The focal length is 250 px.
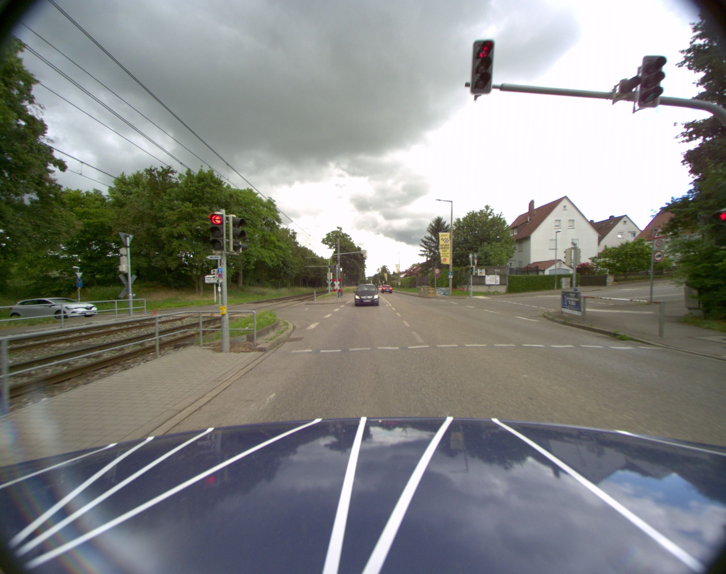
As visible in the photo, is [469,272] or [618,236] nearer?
[469,272]

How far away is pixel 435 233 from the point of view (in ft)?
169

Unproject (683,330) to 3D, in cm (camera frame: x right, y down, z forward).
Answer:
(983, 125, 785)

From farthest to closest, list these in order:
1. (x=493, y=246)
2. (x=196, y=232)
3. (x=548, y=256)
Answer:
(x=548, y=256) > (x=493, y=246) > (x=196, y=232)

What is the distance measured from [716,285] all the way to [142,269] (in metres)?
43.9

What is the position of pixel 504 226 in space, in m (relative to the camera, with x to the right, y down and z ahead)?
(19.12, -8.59, 34.76)

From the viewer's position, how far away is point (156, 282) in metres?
30.7

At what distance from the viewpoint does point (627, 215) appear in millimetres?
53941

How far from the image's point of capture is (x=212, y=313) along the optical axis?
1610 cm

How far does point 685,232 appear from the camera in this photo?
9556 millimetres

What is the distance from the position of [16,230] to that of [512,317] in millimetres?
22583

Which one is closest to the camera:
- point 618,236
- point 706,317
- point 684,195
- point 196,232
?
point 706,317

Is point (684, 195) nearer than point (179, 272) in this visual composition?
Yes

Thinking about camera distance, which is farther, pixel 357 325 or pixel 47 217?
pixel 47 217

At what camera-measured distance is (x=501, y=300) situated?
20692 millimetres

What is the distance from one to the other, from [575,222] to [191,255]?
50438 mm

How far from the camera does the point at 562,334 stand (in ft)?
27.2

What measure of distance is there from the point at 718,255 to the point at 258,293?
130 feet

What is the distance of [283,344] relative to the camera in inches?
302

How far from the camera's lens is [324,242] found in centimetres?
5632

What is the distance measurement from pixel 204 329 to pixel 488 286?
2712cm

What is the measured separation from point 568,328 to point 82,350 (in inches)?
610

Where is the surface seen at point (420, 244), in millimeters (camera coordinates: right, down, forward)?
(11443, -9246, 52153)
